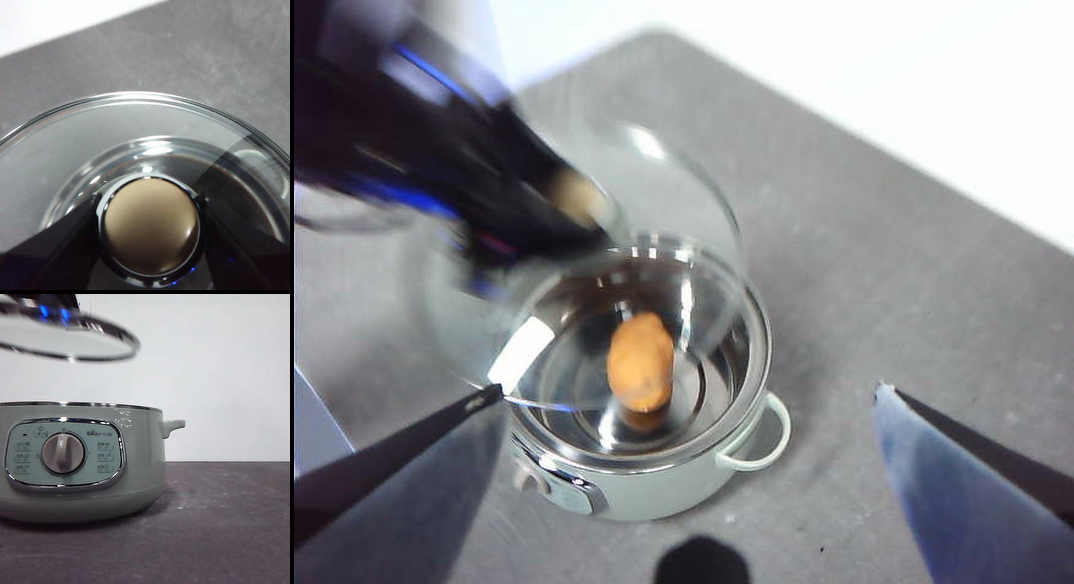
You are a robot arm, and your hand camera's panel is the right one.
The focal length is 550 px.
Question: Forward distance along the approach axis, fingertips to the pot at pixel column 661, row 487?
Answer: 22.9 cm more.

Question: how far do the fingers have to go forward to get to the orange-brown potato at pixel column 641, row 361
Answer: Close to 31.9 cm.

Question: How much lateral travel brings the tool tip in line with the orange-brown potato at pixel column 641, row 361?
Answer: For the orange-brown potato at pixel column 641, row 361: 4.5 cm left.

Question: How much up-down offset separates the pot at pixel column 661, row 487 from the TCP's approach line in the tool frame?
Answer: Offset is 22.6 cm down.

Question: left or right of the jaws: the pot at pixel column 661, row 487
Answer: Left, as far as I can tell.

